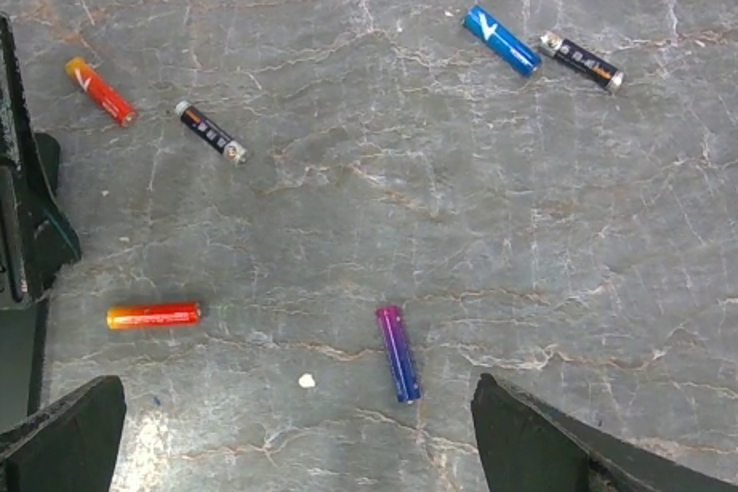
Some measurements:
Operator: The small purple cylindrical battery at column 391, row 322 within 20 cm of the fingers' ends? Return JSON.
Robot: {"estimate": true}
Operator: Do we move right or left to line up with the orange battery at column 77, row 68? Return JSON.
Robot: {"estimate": "left"}
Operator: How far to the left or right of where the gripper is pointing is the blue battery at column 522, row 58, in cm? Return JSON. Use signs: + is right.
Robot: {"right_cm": 10.7}
